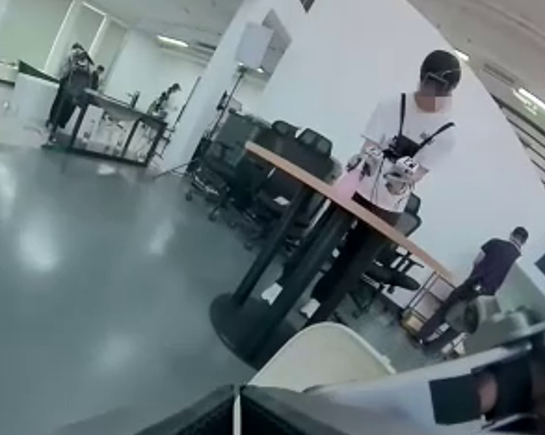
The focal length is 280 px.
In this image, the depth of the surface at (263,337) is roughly 1.03 m.
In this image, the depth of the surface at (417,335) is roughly 2.60 m.
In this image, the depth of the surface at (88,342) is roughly 0.69 m.
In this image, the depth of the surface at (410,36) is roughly 3.09 m.
